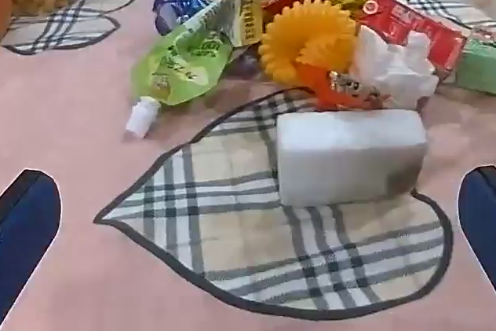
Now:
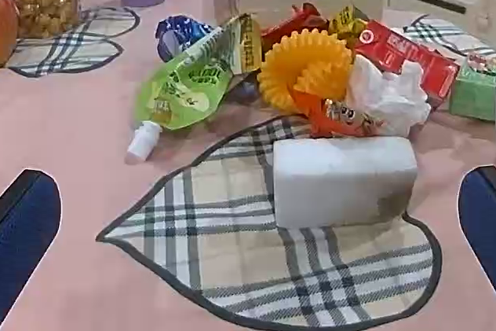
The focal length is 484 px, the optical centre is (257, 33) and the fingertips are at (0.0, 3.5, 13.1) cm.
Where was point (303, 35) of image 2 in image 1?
[305, 6]
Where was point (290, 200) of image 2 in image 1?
[295, 177]
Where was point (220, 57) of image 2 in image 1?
[219, 30]
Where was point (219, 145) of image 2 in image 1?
[220, 120]
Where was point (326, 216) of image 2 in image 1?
[332, 193]
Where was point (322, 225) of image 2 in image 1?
[328, 202]
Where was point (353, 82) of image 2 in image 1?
[358, 55]
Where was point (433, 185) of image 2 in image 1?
[441, 161]
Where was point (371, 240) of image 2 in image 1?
[379, 218]
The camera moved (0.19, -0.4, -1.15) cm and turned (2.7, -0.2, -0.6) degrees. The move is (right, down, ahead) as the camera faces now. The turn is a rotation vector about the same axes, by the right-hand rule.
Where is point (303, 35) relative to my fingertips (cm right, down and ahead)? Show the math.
In image 1: (305, 6)
Lens distortion: small
Without the rotation = (305, 6) rotated by (-2.7, 0.2, 0.6) degrees = (307, 29)
Shift in y = 29 - 35 = -6 px, too small to triangulate
Estimated depth ≈ 33.9 cm
Right of the camera = (x - centre x) * depth / focal length = (303 - 257) * 33.9 / 484 = 3.2 cm
Down from the camera = (y - centre y) * depth / focal length = (35 - 33) * 33.9 / 484 = 0.1 cm
From the fingertips = (right, down, depth) - fingertips = (3.2, 0.1, 33.9) - (0.0, 3.5, 13.1) = (3.2, -3.4, 20.8) cm
Between the fingers? no
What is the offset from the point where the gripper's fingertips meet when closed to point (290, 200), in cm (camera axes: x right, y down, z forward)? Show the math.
In image 1: (295, 177)
Lens distortion: small
Without the rotation = (295, 177) rotated by (-2.7, 0.2, 0.6) degrees = (296, 203)
Shift in x = 296 - 290 = 6 px, too small to triangulate
Estimated depth ≈ 24.7 cm
Right of the camera ≈ 1.8 cm
Down from the camera ≈ 8.9 cm
From the fingertips = (right, down, depth) - fingertips = (1.8, 8.9, 24.7) - (0.0, 3.5, 13.1) = (1.8, 5.4, 11.6) cm
Between the fingers? no
